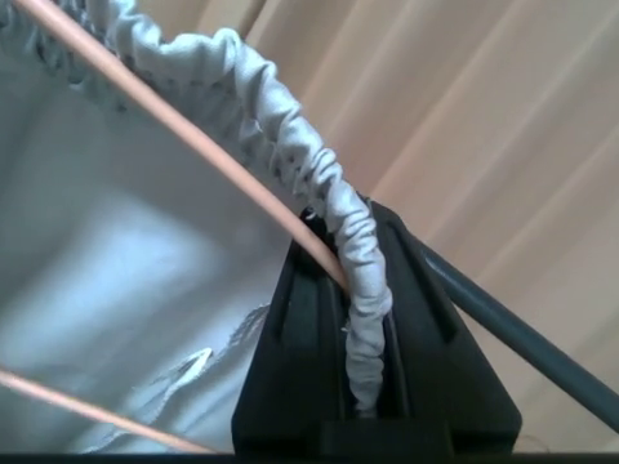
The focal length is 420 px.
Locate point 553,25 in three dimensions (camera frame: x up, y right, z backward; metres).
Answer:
(0.201, 0.237, -0.396)

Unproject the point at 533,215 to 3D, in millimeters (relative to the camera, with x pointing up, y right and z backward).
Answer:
(18, 255, -468)

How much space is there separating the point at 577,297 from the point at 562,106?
0.742 ft

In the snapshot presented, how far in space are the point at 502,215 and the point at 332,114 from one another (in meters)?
0.23

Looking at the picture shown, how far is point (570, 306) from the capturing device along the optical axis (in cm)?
49.4

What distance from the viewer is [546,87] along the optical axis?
0.42 meters

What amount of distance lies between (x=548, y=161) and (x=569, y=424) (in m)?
0.39

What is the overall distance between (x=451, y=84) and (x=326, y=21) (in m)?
0.15

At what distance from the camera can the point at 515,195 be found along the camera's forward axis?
465 mm

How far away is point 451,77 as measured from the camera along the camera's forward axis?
0.44m

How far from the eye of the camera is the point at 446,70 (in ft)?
1.44

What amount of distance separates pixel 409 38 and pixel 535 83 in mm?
138

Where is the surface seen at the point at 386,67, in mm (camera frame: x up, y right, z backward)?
(180, 84, -455)

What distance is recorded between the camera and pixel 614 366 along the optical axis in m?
0.51

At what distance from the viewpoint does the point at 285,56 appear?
1.575ft

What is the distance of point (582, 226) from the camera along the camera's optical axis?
1.496 ft

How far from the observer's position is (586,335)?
504 millimetres

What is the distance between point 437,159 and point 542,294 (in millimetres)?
211
